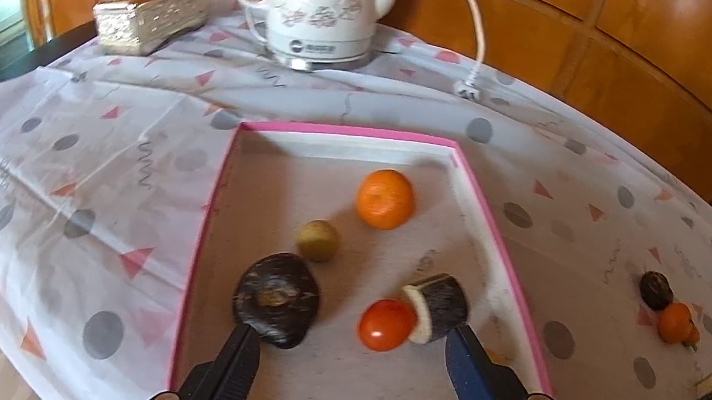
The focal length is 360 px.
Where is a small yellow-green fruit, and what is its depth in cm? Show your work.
Position in the image: (318, 240)
Endpoints: (303, 227), (333, 257)
Apparent span = sqrt((333 - 303)^2 + (257 - 227)^2) = 42 px
Physical span ≈ 2.6 cm
Depth = focal length * physical span / apparent span = 360 * 2.6 / 42 = 22.3 cm
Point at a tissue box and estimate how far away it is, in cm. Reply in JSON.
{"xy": [150, 14], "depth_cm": 39.2}
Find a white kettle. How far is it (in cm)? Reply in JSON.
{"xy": [322, 2], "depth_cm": 35.8}
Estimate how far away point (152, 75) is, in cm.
37.8
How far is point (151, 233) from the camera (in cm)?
22.2
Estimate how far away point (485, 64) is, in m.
0.476
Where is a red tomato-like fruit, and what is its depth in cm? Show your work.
Position in the image: (387, 325)
Endpoints: (365, 346), (408, 303)
Apparent span = sqrt((408 - 365)^2 + (346 - 303)^2) = 61 px
Physical span ≈ 3.2 cm
Depth = focal length * physical span / apparent span = 360 * 3.2 / 61 = 18.9 cm
